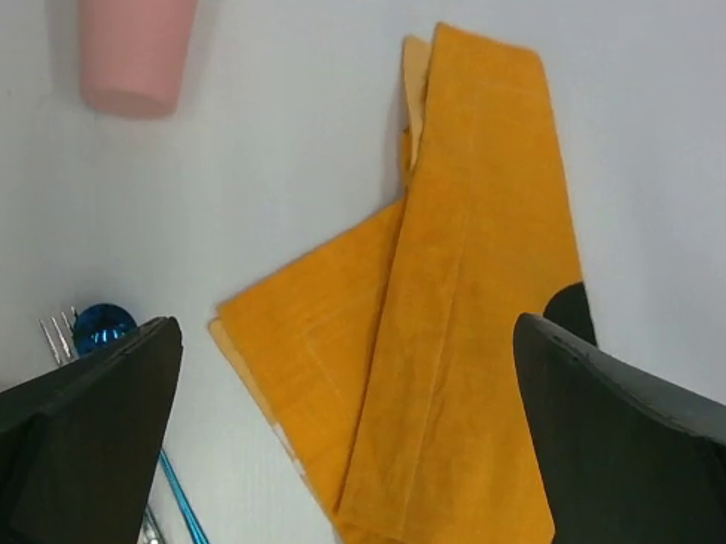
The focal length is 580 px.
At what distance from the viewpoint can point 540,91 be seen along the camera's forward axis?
1.728 ft

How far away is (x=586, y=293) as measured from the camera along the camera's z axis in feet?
1.697

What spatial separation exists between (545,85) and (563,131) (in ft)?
0.148

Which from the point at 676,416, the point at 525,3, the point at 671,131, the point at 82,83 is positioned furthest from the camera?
the point at 671,131

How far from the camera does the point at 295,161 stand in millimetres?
440

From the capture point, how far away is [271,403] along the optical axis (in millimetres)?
406

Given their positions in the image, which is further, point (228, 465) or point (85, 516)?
point (228, 465)

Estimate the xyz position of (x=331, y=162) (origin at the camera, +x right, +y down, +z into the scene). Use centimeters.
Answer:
(-2.5, -8.5, 45.1)

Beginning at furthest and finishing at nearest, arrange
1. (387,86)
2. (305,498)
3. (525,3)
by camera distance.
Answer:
(525,3) > (387,86) > (305,498)

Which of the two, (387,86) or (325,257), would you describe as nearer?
(325,257)

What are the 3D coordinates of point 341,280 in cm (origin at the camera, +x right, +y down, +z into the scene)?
(-1.7, 0.6, 43.7)

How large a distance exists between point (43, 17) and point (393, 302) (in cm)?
32.2

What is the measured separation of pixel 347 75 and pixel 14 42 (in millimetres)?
242

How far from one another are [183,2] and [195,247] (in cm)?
16.3

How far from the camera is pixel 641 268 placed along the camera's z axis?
54.5cm

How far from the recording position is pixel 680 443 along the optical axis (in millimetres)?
76

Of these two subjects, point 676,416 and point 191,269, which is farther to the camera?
point 191,269

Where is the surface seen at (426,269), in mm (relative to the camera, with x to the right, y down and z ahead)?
(47, -2, 443)

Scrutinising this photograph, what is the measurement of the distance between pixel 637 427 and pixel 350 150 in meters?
0.393

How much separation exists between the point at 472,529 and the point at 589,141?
1.177 ft

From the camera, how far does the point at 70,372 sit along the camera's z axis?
0.334 ft

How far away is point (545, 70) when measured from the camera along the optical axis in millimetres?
539

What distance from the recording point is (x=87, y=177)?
1.266ft
